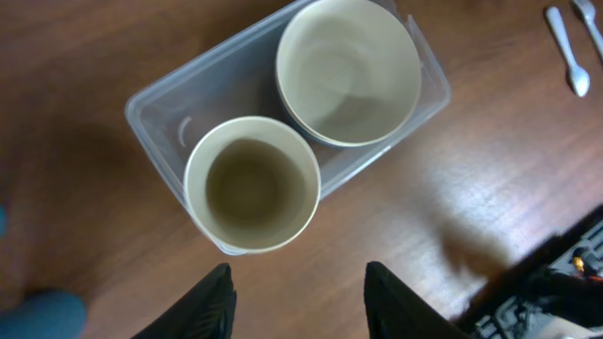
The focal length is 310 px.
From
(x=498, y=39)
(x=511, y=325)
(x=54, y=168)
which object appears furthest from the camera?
(x=498, y=39)

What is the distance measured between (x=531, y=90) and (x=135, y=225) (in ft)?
2.073

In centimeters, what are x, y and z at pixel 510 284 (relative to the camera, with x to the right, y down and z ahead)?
(32.8, 18.1, 47.7)

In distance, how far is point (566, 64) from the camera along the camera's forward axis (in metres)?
0.516

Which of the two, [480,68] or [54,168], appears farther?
[480,68]

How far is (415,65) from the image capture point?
35.6cm

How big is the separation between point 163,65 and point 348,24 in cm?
23.9

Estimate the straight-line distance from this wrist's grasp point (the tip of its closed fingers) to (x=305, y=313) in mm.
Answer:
356

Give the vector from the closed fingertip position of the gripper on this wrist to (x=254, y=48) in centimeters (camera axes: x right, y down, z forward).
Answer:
(-5.3, -17.2, 25.2)

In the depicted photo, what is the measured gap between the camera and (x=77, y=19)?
37.4 centimetres

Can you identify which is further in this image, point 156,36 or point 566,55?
point 566,55

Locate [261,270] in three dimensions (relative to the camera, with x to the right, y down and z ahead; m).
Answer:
(-0.054, 0.133, 0.404)

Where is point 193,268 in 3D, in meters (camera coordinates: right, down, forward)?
(-0.138, 0.125, 0.388)

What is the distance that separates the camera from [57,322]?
0.313 meters

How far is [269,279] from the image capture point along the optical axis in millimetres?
406

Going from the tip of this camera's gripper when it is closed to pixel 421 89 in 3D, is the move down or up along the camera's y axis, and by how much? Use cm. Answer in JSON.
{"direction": "up", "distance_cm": 13.1}

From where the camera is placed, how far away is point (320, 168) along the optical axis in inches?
16.77

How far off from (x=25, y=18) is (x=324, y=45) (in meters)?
0.361

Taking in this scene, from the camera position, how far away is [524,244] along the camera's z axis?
0.486 metres

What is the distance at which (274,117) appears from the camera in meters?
0.415

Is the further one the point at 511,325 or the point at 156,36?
the point at 511,325

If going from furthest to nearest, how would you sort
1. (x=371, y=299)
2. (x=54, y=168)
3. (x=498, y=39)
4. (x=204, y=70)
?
(x=498, y=39) > (x=54, y=168) > (x=204, y=70) > (x=371, y=299)

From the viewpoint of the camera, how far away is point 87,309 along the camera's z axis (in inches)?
14.26

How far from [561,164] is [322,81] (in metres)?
0.432

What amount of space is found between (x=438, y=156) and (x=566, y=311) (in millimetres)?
266

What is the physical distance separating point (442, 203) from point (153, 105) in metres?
0.409

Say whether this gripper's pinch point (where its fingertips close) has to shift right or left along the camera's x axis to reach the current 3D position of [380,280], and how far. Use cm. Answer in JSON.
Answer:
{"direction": "right", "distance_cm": 2.1}
